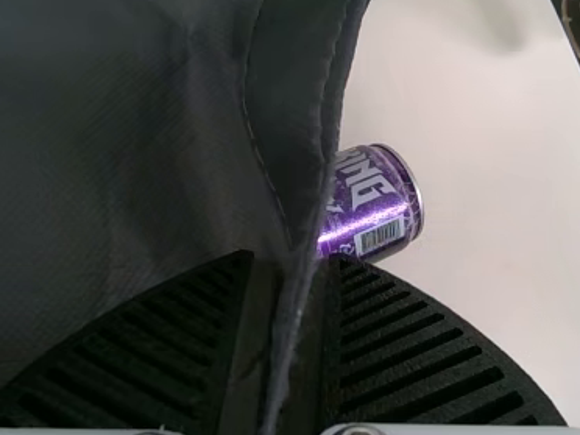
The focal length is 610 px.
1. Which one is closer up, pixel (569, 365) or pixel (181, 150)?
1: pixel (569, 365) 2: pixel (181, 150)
2
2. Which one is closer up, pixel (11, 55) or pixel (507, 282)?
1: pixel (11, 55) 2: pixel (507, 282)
1
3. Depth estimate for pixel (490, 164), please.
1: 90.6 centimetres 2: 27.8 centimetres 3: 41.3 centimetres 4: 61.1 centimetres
3
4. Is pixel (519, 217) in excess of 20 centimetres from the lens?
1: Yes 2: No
1
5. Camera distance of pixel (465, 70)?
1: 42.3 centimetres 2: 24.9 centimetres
1
